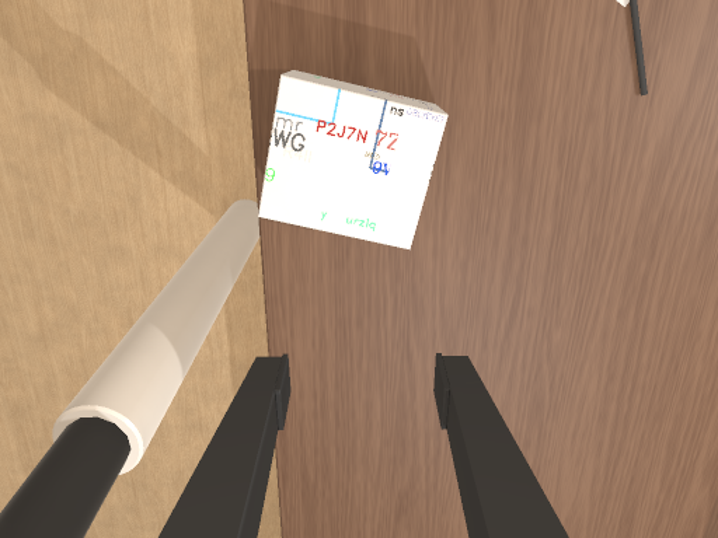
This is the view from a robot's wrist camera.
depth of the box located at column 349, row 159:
0.370 m.
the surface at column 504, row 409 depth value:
0.538 m.
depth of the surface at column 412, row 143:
0.365 m.
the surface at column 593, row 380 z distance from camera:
0.524 m.
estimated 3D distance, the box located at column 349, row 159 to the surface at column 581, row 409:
0.358 m.
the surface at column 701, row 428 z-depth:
0.545 m.
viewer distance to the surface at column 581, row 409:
0.538 m.
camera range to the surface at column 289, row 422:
0.546 m.
